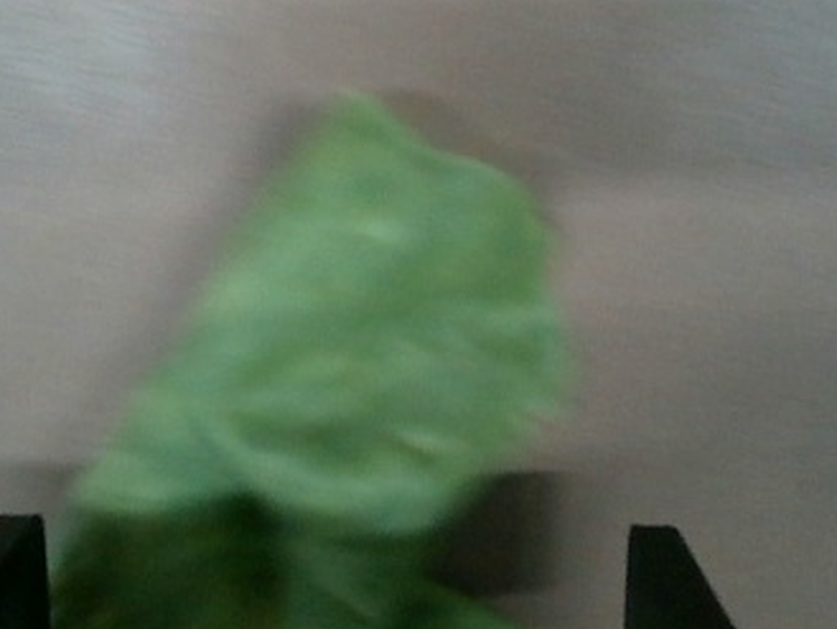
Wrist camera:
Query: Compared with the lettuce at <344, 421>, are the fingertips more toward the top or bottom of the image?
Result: Bottom.
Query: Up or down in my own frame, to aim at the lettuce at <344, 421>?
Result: Up.
